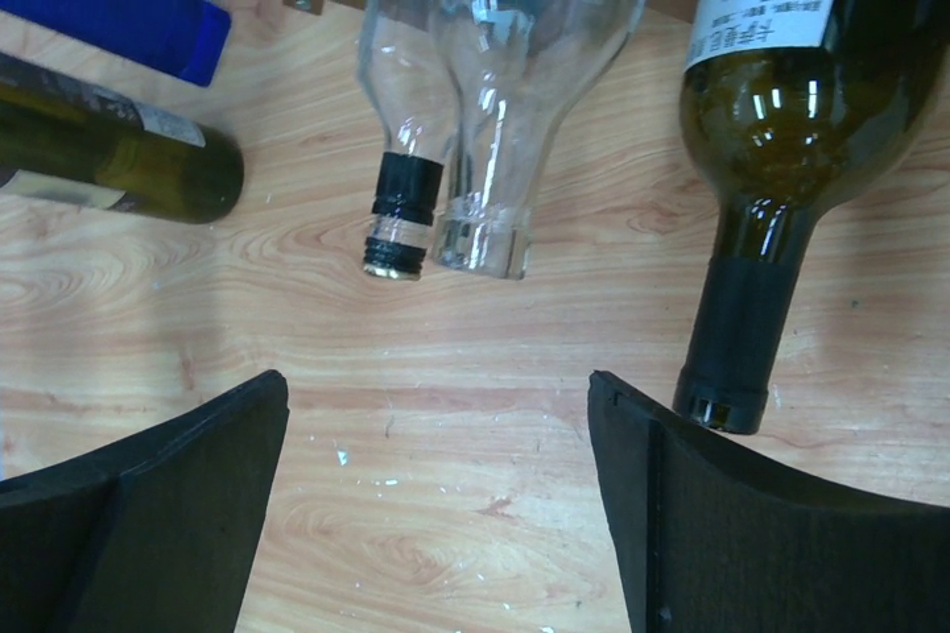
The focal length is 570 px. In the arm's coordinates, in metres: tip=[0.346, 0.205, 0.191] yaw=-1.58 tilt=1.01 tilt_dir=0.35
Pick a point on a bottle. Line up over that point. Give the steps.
Bottle: at (19, 131)
Spot straight below the gripper: (607, 364)
Offset right in the picture ≈ -0.263 m
Offset up in the picture ≈ 0.120 m
Picture right, in the arm's axes = (cos(yaw), sin(yaw)) = (cos(-1.58), sin(-1.58)) = (-0.009, -1.000)
Picture up, in the arm's axes = (-sin(yaw), cos(yaw)) = (1.000, -0.009)
Move = offset right × picture right + offset up × picture up = -0.263 × (-0.009, -1.000) + 0.120 × (1.000, -0.009) = (0.122, 0.262) m
Target = tip + move = (0.346, 0.205) + (0.122, 0.262) = (0.468, 0.467) m
Distance to move = √(0.122² + 0.262²) = 0.289 m
Lined up before the move (within 0.02 m)? 0.289 ≥ 0.02, so no
